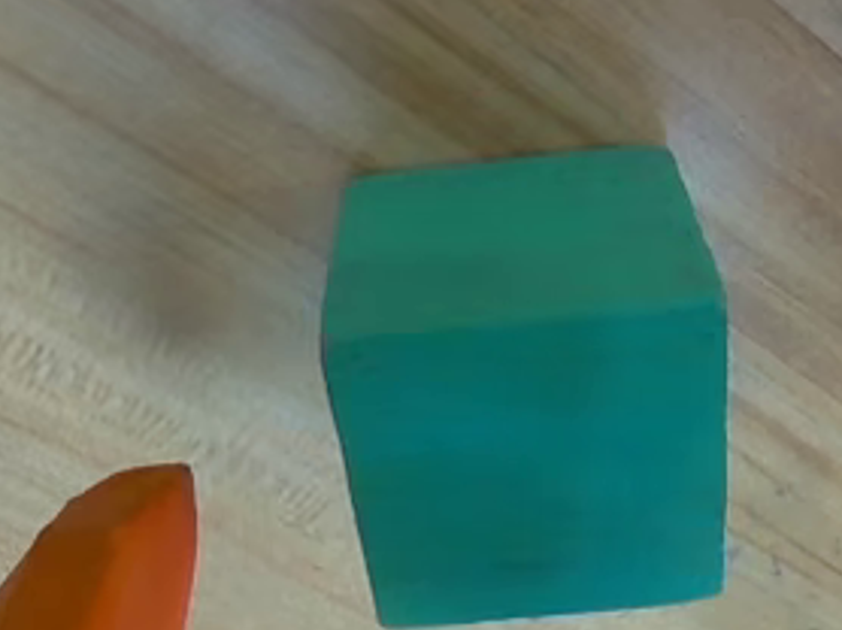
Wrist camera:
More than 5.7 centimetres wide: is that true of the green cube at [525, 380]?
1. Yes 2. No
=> 2.
